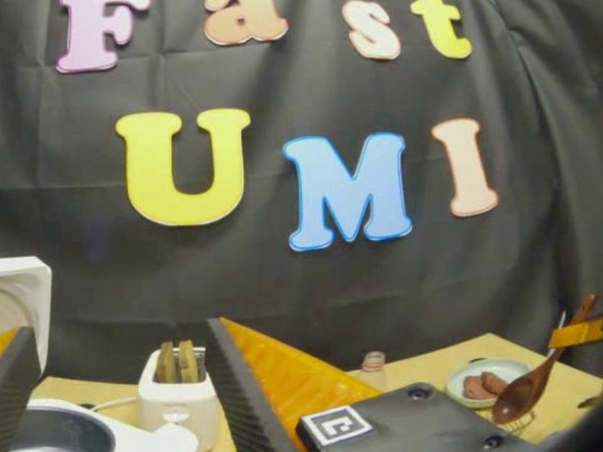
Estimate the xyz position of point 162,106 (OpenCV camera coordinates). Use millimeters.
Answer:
(-358, -360, 924)

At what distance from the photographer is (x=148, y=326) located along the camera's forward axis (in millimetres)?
906

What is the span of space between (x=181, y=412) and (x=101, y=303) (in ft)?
1.575

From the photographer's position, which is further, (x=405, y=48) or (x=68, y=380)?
(x=405, y=48)

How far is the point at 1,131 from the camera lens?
807mm

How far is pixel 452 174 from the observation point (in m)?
1.084

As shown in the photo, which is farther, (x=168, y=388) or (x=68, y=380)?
(x=68, y=380)

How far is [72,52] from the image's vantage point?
87.2cm

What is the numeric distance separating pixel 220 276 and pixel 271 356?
83.9 cm

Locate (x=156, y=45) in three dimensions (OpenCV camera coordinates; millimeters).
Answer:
(-381, -587, 928)

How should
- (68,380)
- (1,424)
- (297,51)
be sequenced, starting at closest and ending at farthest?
(1,424) < (68,380) < (297,51)

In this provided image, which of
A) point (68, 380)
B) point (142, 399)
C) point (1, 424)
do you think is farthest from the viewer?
point (68, 380)

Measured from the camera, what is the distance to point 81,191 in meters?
0.866

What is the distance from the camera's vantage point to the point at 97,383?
2.840ft

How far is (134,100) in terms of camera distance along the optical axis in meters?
0.909

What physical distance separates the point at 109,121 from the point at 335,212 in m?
0.667

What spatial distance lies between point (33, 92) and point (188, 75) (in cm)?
47.4

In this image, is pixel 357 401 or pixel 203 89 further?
pixel 203 89

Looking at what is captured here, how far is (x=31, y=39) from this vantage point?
83.5cm

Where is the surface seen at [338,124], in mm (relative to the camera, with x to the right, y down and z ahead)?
(111, -296, 1019)

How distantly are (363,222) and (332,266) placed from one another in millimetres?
152

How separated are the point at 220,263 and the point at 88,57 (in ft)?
2.538

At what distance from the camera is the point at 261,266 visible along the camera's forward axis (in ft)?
3.177
